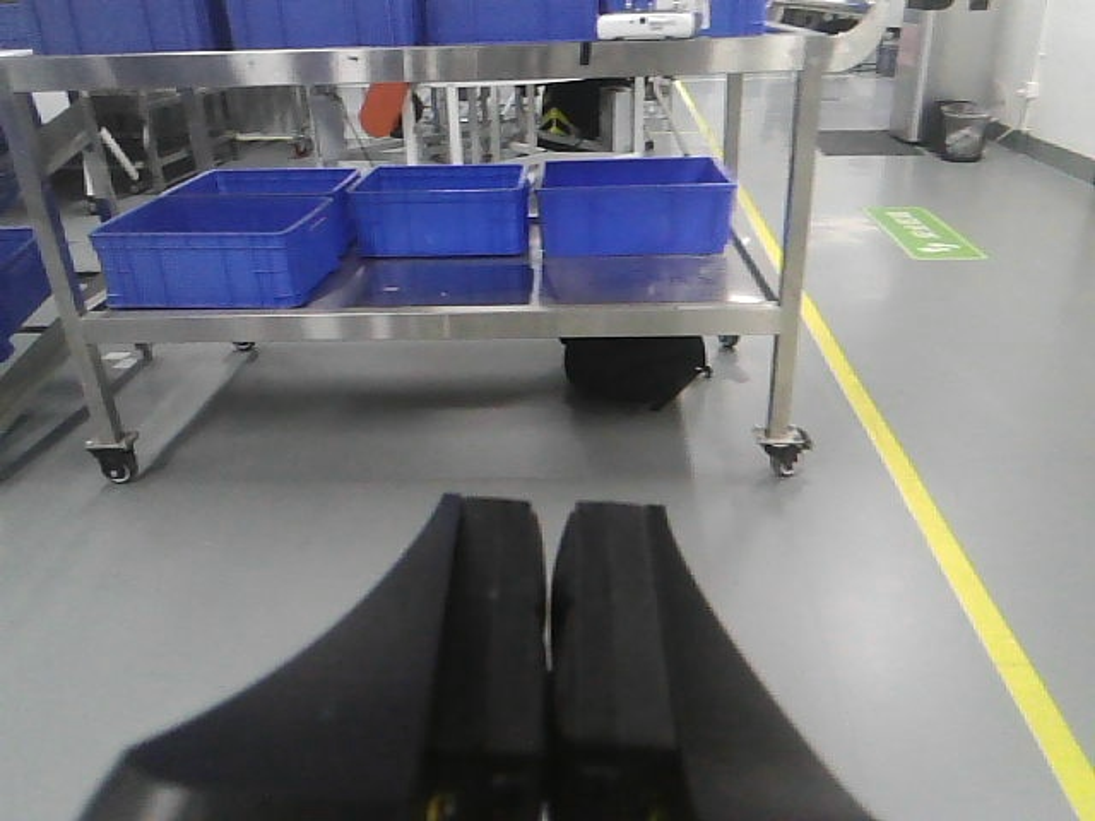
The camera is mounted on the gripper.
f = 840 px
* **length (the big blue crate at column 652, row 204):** 44 centimetres
